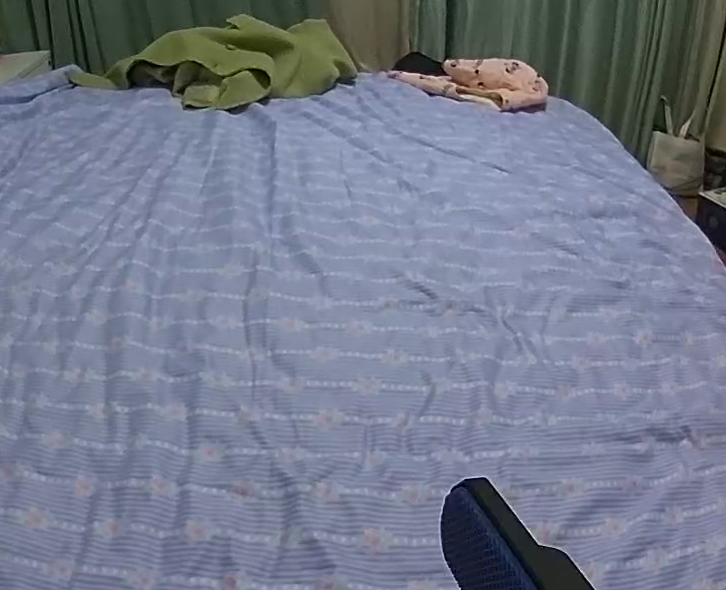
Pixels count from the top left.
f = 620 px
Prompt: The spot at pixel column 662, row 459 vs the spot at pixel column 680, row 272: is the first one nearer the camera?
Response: yes

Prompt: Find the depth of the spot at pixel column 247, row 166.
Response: approx. 1110 mm

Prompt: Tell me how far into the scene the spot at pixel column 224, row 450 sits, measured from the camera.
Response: approx. 611 mm

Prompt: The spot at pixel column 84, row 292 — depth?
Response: approx. 784 mm

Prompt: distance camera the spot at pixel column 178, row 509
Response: approx. 552 mm

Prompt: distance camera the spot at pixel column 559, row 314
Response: approx. 856 mm

